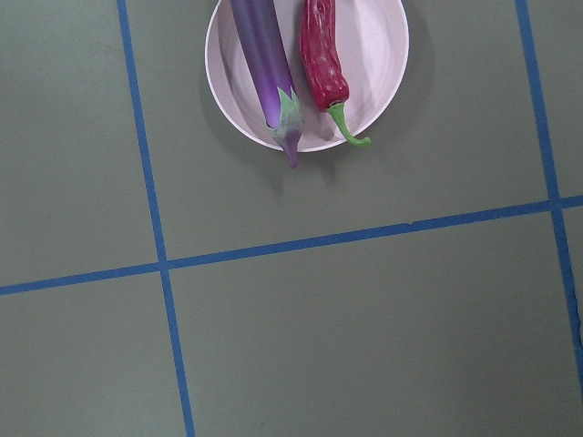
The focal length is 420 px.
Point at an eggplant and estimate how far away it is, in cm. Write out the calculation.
Location: (265, 65)
Edge pixels: (254, 84), (291, 75)
Size in the image = sqrt((291 - 254)**2 + (84 - 75)**2) = 38 px
True size ~ 3.5 cm
Distance from the camera = focal length * true size / size in the image = 420 * 3.5 / 38 = 38.7 cm
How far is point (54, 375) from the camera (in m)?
0.499
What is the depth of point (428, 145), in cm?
41.6
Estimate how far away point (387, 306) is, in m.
0.427
